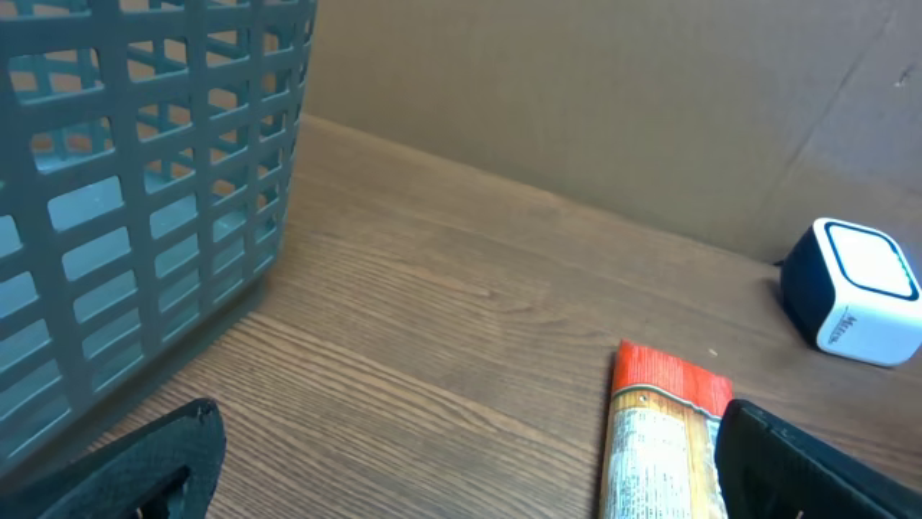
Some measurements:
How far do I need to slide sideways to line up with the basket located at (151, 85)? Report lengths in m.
It's 0.115 m to the left.
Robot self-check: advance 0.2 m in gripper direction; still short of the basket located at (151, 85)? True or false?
false
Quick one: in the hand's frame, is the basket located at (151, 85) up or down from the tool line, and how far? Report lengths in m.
Move 0.055 m up.
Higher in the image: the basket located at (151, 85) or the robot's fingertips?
The basket located at (151, 85) is higher in the image.
